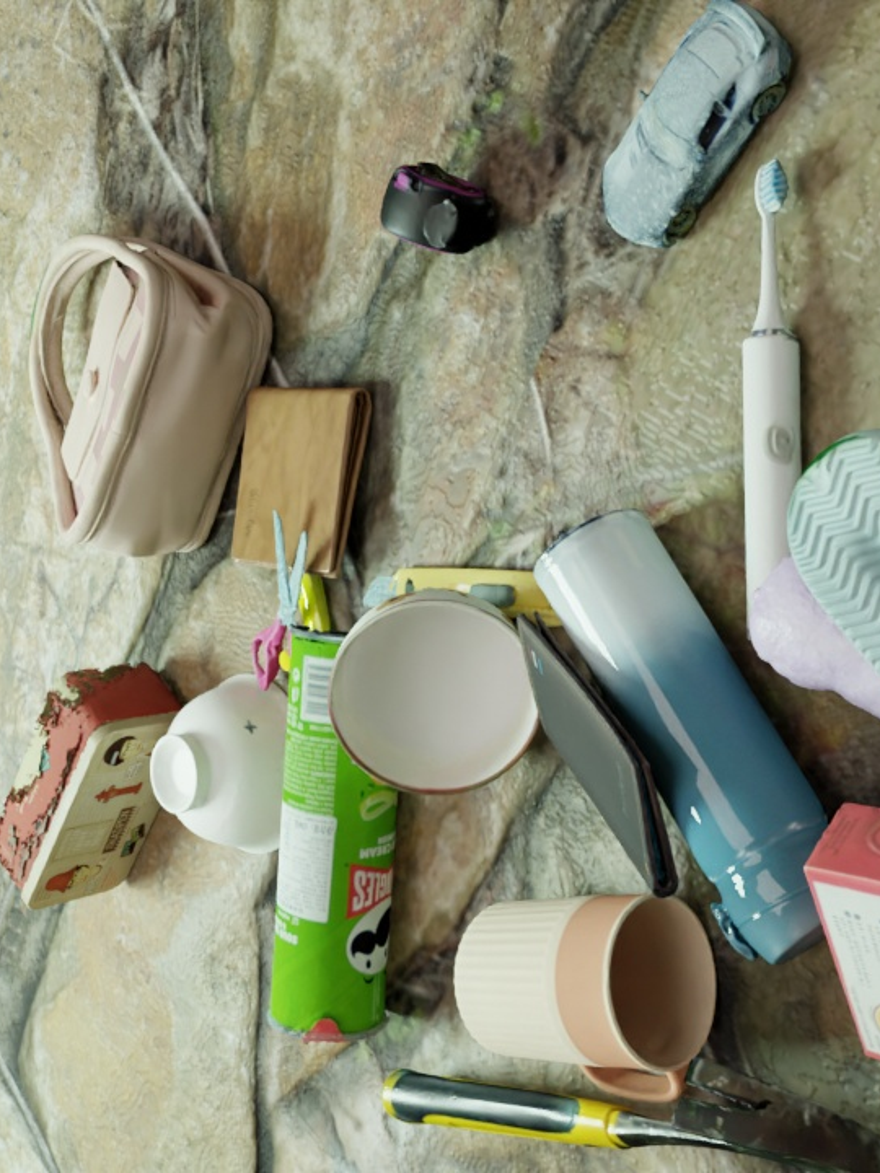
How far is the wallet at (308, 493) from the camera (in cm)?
91.8
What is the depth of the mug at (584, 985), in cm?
74.6
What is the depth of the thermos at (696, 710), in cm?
70.1
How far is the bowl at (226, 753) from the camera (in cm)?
95.7
